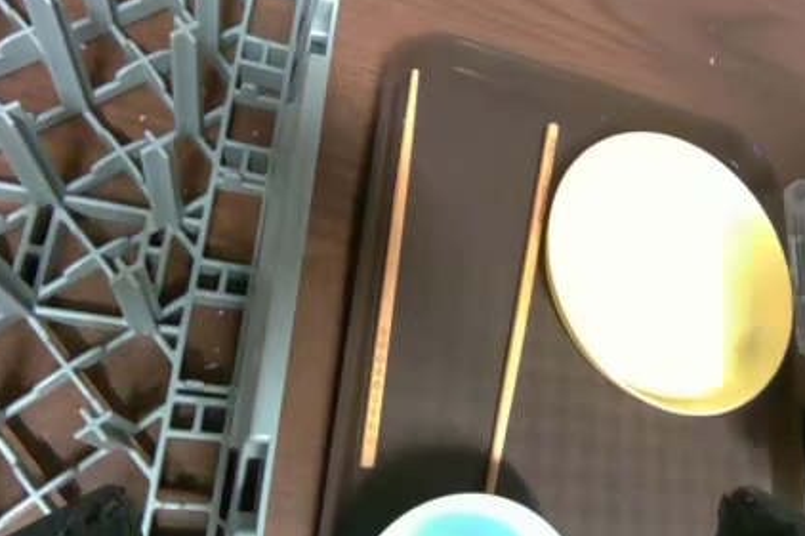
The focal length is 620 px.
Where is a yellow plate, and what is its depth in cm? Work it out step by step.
Position in the image: (666, 262)
Edge pixels: (567, 173), (771, 377)
Apparent span = sqrt((771 - 567)^2 + (377 - 173)^2) = 288 px
Actual span ≈ 18.4 cm
Distance = focal length * actual span / apparent span = 620 * 18.4 / 288 = 39.6 cm
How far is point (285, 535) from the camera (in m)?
0.296
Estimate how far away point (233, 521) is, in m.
0.210
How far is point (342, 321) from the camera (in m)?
0.333
